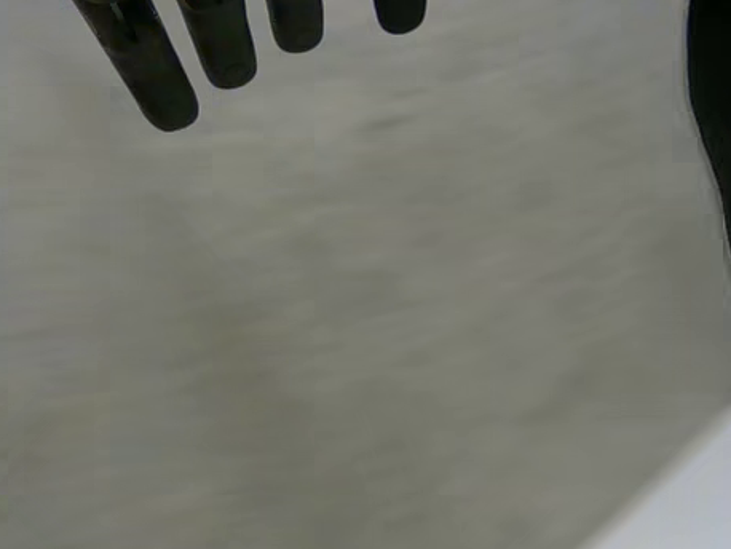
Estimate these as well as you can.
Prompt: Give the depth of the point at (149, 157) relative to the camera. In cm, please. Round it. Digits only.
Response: 66

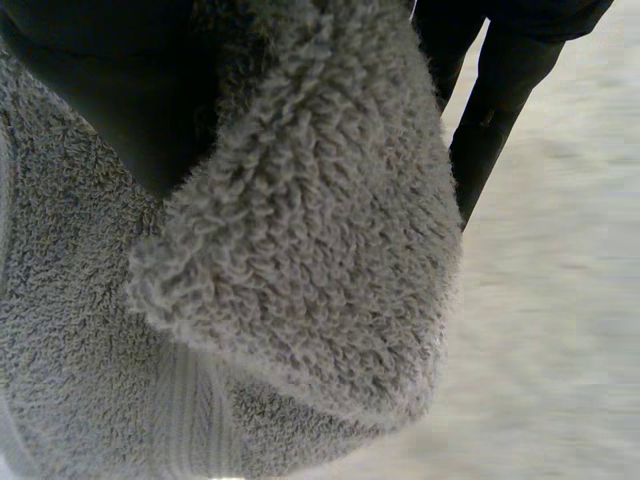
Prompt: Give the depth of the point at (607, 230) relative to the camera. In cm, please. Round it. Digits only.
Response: 48

